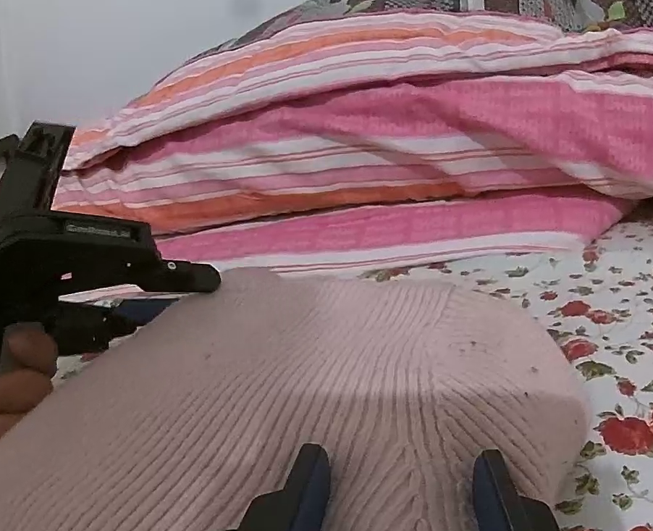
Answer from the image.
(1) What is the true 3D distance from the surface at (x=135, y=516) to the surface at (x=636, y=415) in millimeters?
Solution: As the crow flies, the surface at (x=135, y=516) to the surface at (x=636, y=415) is 179 millimetres.
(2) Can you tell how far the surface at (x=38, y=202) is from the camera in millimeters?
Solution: The surface at (x=38, y=202) appears at a camera distance of 200 millimetres.
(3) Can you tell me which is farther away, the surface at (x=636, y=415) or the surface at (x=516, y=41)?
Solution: In terms of distance to the camera, between the surface at (x=636, y=415) and the surface at (x=516, y=41) the larger belongs to the surface at (x=516, y=41).
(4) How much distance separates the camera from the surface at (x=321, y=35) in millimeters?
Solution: From where the picture was taken, the surface at (x=321, y=35) is about 419 millimetres away.
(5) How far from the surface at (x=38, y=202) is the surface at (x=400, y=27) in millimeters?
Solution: Measured point to point, the surface at (x=400, y=27) and the surface at (x=38, y=202) are 352 millimetres apart.
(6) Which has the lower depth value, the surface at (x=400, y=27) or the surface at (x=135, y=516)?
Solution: Out of the surface at (x=400, y=27) and the surface at (x=135, y=516), closest to the camera is the surface at (x=135, y=516).
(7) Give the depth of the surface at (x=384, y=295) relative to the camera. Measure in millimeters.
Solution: The photo places the surface at (x=384, y=295) at a depth of 217 millimetres.
